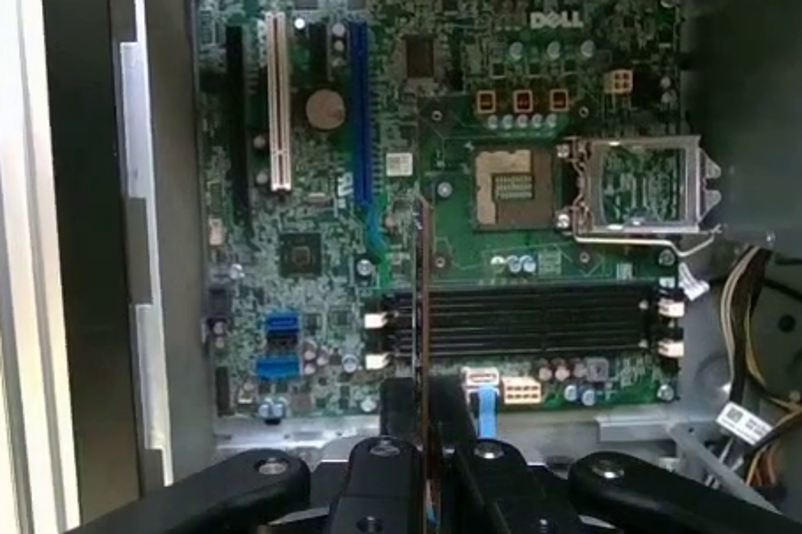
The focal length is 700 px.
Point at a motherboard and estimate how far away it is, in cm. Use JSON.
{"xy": [372, 94], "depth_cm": 35.3}
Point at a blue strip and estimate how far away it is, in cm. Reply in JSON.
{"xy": [485, 393], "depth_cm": 34.7}
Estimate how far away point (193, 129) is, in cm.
35.1
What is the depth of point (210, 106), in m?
0.352
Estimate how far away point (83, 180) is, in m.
0.198
